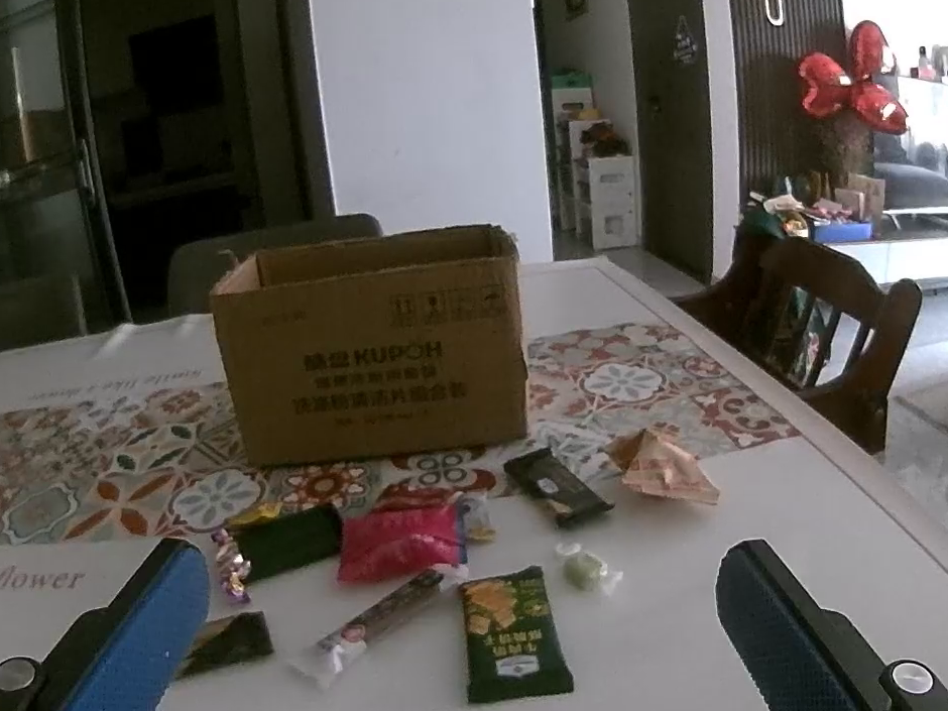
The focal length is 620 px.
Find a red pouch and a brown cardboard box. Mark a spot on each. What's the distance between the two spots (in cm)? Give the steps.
Red pouch: pixel (389, 544), depth ≈ 36.1 cm
Brown cardboard box: pixel (389, 343), depth ≈ 45.0 cm
Gap in the image plane ≈ 12.3 cm
Depth gap = 45.0 - 36.1 = 8.9 cm
Straight-line distance = sqrt(gap in the image plane^2 + depth gap^2) = sqrt(12.3^2 + 8.9^2) = 15.2 cm
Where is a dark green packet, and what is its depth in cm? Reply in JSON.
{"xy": [512, 648], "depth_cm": 29.0}
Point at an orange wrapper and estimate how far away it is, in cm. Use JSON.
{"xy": [653, 462], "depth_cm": 38.6}
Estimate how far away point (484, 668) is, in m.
0.280
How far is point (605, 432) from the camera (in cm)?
49.9
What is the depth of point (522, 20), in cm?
152.1
